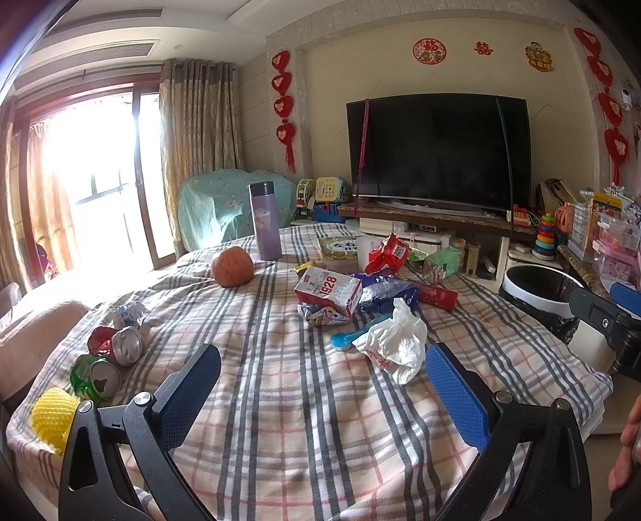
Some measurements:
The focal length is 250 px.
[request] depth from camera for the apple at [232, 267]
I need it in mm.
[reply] 495 mm
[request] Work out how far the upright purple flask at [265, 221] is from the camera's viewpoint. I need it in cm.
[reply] 58.9 cm
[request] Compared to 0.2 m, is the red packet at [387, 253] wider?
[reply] no
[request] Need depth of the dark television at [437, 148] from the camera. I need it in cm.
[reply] 123.6 cm
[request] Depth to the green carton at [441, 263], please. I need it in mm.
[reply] 451 mm
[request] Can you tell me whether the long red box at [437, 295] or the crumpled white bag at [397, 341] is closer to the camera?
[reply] the crumpled white bag
